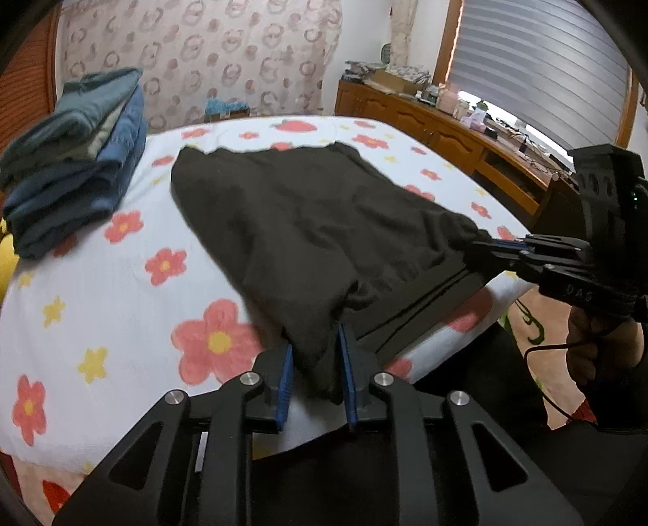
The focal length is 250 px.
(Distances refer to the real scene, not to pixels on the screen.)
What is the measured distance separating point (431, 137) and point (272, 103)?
1.327 metres

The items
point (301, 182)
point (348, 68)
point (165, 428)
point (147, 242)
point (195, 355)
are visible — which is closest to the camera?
point (165, 428)

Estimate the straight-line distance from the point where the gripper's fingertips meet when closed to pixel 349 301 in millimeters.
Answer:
28

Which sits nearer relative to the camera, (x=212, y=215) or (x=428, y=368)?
(x=428, y=368)

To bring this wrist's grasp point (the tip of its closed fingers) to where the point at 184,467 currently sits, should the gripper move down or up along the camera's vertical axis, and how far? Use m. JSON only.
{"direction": "down", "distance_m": 0.018}

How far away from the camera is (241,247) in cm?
16.2

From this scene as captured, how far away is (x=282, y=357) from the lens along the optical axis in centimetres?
9.2

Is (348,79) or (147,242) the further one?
(348,79)

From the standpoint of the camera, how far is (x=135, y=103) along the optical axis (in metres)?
0.211

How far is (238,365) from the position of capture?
12.6cm

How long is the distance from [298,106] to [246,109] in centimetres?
51.7

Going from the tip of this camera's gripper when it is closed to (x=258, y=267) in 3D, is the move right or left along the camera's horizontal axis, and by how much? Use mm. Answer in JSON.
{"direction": "left", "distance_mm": 34}

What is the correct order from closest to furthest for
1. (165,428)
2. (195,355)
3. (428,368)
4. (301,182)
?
(165,428), (195,355), (428,368), (301,182)

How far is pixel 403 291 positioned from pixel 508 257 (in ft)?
0.254

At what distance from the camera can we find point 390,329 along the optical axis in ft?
0.422

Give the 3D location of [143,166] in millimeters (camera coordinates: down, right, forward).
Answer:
(-148, -242, 263)

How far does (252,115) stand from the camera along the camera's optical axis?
1780 millimetres

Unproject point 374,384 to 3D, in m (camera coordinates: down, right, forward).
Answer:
(0.035, 0.018, 0.073)

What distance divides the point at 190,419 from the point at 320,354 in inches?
2.51

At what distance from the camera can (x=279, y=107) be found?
1.807 metres

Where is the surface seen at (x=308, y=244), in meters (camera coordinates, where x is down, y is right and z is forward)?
(-0.018, -0.007, 0.163)

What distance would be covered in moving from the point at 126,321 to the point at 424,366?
0.198m

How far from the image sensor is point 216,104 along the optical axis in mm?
1540

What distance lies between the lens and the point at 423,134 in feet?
4.420

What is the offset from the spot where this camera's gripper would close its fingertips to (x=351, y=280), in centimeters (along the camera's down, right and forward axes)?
(-3.0, 1.9, 1.2)

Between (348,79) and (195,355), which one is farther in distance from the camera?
(348,79)

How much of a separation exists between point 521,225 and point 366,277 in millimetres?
334
